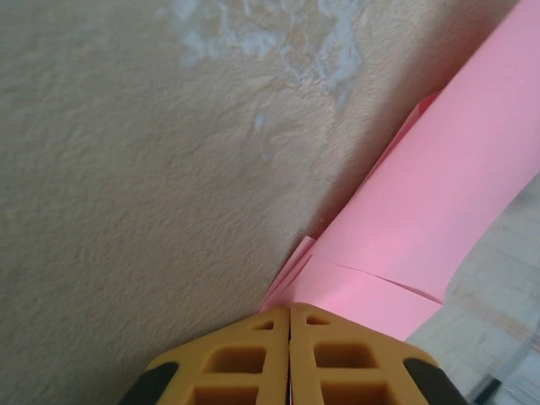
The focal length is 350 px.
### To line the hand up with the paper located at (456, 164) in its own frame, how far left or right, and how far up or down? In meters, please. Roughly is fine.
0.05 to the right, then 0.03 up

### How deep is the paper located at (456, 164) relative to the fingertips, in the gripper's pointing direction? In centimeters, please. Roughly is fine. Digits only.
3

